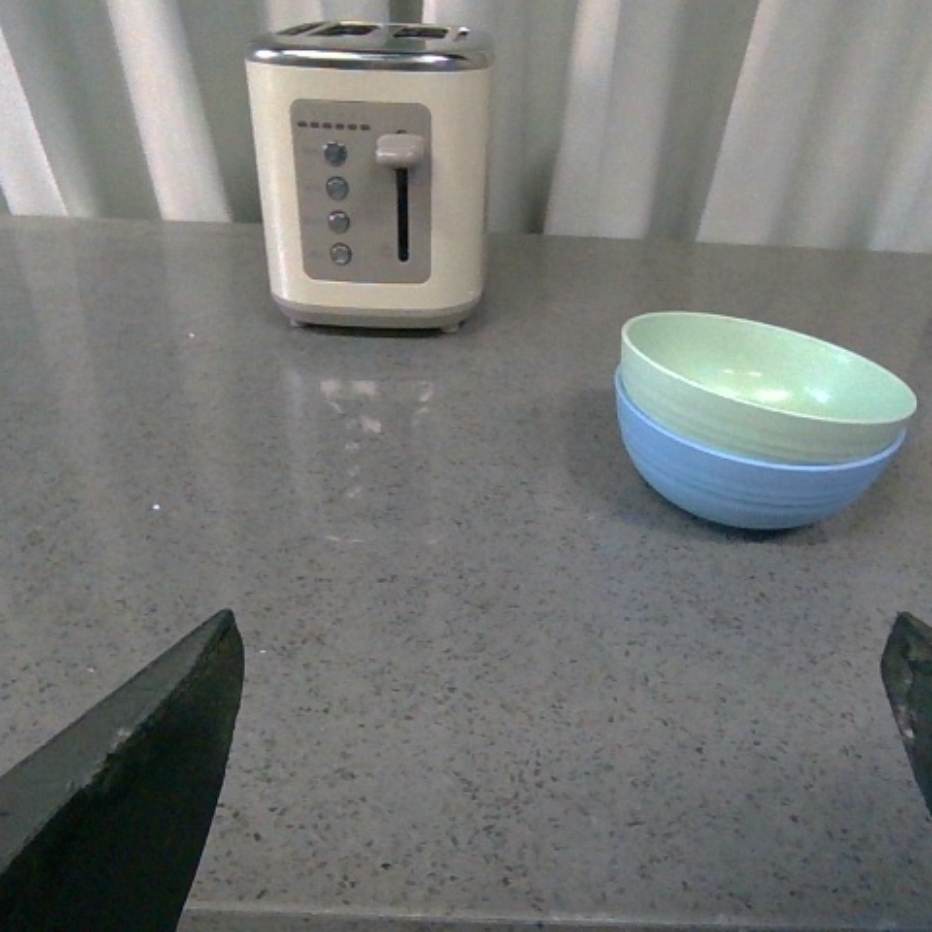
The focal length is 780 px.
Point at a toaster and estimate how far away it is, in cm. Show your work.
Location: (371, 111)
Edge pixels: (259, 171), (484, 178)
Size in pixels = sqrt((484 - 259)**2 + (178 - 171)**2) = 225 px
Physical size ~ 14.3 cm
Distance from the camera = focal length * physical size / size in pixels = 780 * 14.3 / 225 = 49.6 cm
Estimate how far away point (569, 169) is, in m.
0.75
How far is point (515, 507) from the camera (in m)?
0.38
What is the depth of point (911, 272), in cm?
74.6
